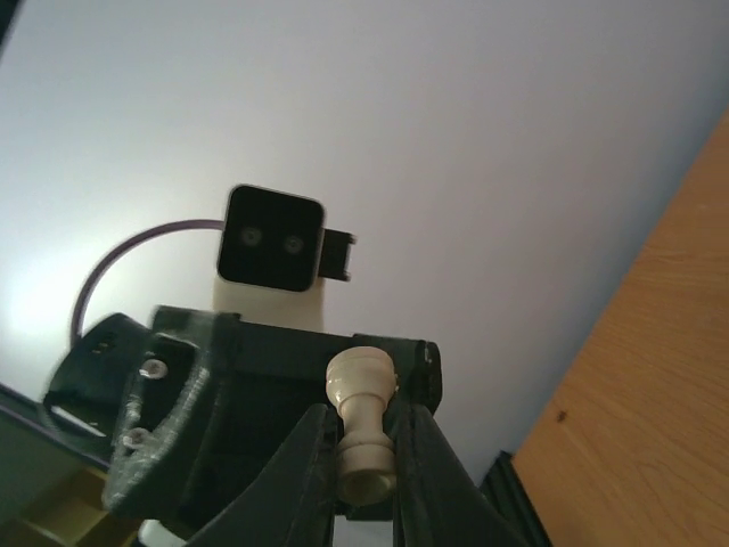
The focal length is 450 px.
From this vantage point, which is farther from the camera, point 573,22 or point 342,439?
point 573,22

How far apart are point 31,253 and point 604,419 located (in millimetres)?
827

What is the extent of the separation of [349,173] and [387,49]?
0.179 meters

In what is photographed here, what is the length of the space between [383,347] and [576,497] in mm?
416

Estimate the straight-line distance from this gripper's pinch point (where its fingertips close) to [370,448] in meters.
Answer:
0.016

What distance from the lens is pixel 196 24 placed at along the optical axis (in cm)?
63.7

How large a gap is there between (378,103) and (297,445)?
2.014 feet

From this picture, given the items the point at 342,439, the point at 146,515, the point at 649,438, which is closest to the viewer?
the point at 342,439

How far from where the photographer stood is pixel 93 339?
222 mm

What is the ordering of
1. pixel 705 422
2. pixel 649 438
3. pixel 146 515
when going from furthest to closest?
1. pixel 649 438
2. pixel 705 422
3. pixel 146 515

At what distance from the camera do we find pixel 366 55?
62.0 cm

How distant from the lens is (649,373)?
0.424 meters

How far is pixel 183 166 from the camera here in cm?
65.6

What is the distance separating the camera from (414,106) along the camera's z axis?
620 millimetres

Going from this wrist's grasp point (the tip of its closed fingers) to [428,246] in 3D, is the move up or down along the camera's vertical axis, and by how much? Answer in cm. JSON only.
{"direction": "up", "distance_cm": 6.7}

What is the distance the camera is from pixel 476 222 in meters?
0.626

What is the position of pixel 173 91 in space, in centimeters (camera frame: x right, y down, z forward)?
(-27.8, -26.3, 64.8)

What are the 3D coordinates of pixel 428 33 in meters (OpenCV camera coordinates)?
(0.089, -0.327, 0.610)

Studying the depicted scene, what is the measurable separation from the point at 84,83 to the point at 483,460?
81.4 cm

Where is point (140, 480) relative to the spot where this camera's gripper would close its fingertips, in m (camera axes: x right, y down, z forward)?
(-0.060, 0.022, 0.020)

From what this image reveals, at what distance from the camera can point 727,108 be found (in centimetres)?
58.2

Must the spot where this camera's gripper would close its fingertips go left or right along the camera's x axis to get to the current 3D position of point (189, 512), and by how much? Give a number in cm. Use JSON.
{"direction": "left", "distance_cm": 5.6}

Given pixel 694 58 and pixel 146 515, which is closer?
pixel 146 515

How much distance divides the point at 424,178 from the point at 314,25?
0.865 ft

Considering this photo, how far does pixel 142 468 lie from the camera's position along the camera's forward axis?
0.115 m

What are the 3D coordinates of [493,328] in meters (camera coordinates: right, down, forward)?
(0.185, 0.082, 0.635)

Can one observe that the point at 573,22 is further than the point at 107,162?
No
